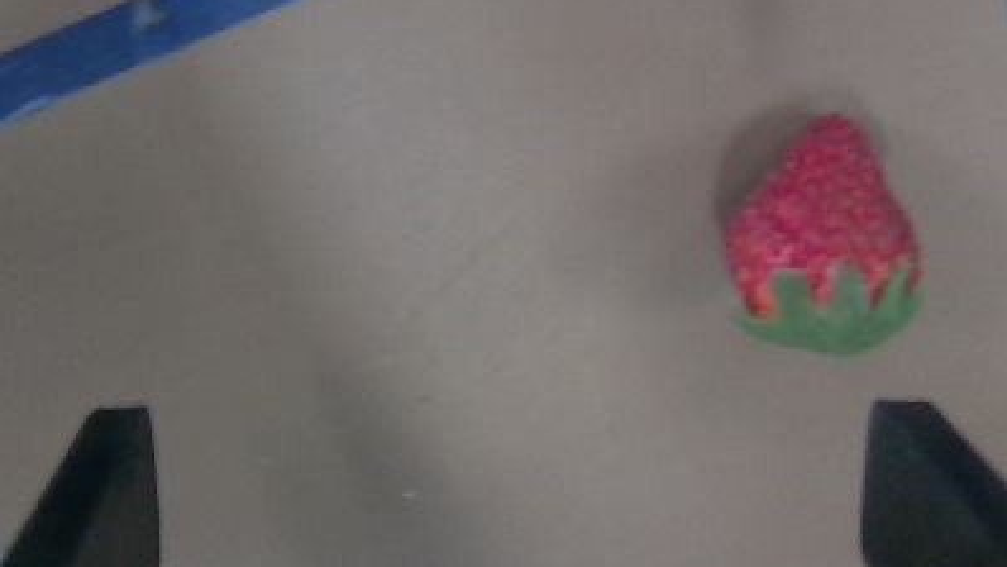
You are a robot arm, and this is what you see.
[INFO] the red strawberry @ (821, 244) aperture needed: 2.8 cm
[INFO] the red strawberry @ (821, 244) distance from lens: 18.5 cm
